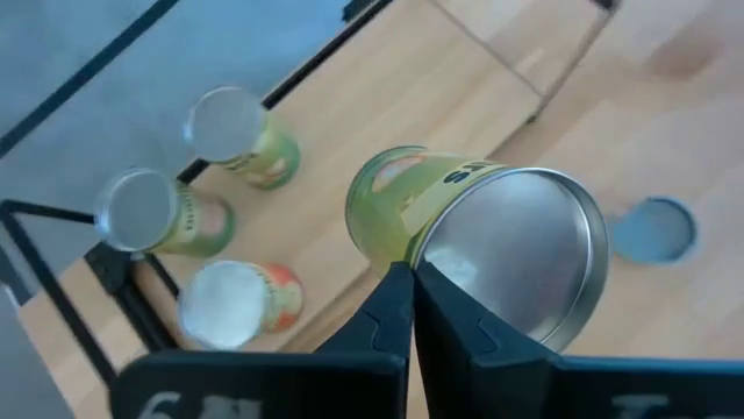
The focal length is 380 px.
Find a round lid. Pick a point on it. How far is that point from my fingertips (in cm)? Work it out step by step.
Where the fingertips would meet: at (410, 279), depth ~ 11.0 cm
Round lid: at (223, 127), depth ~ 30.4 cm
Forward = object depth - fingertip depth = 30.4 - 11.0 = 19.4 cm
Right of the fingertips ~ -13.3 cm
Down from the fingertips ~ -8.9 cm
Total distance = sqrt(forward**2 + right**2 + down**2) = sqrt(19.4**2 + (-13.3)**2 + (-8.9)**2) = 25.1 cm
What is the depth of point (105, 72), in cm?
152.3
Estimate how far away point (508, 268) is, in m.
0.127
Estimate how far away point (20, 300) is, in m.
1.421
